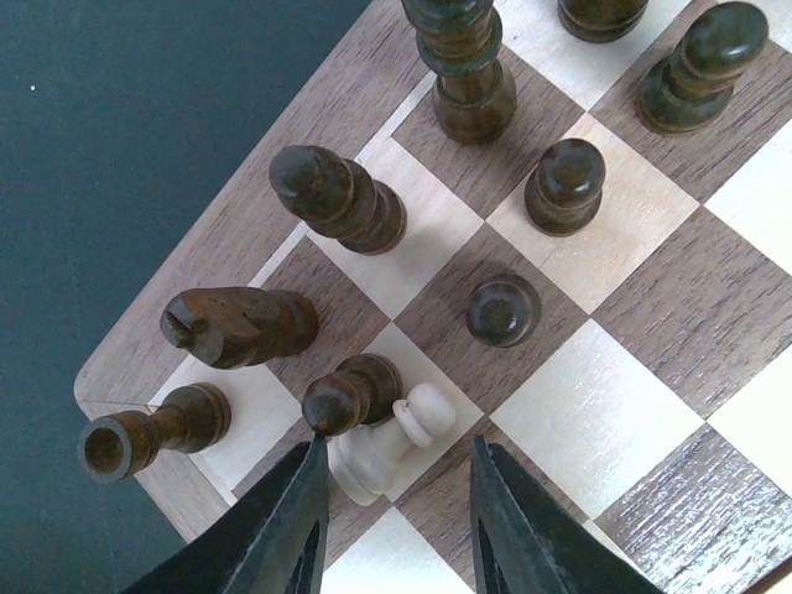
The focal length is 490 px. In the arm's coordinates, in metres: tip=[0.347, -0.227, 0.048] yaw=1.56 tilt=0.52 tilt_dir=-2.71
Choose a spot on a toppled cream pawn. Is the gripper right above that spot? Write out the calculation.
Toppled cream pawn: pixel (371, 458)
Spot straight below the gripper: (409, 457)
Offset right in the image: about -0.007 m
Offset up in the image: about 0.000 m
Image right, in the arm's axes = (cos(yaw), sin(yaw)) = (cos(1.56), sin(1.56)) = (0.011, 1.000)
Image up, in the arm's axes = (-sin(yaw), cos(yaw)) = (-1.000, 0.011)
Move = offset right * image right + offset up * image up = -0.007 * (0.011, 1.000) + 0.000 * (-1.000, 0.011) = (0.000, -0.007) m
New position = tip + move = (0.347, -0.227) + (0.000, -0.007) = (0.347, -0.234) m
Length of the move = sqrt(0.000^2 + (-0.007)^2) = 0.007 m
Lined up (within 0.02 m)? 0.007 < 0.02, so yes
